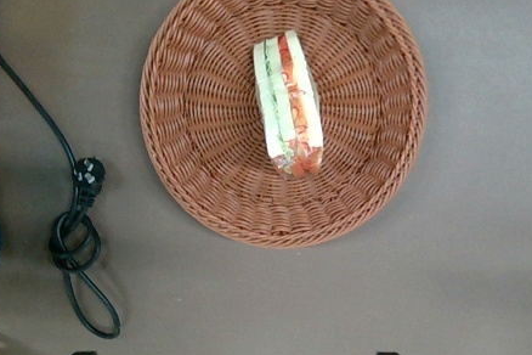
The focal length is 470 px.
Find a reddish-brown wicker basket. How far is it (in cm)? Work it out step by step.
Location: (202, 123)
Opposite edges: (140, 100), (425, 100)
Apparent size = 425 − 140 = 285 px
True size ≈ 29.0 cm
Depth = focal length × true size / apparent size = 470 × 29.0 / 285 = 47.8 cm
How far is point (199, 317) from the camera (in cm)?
59.4
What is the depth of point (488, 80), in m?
0.527
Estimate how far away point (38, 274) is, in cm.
58.2
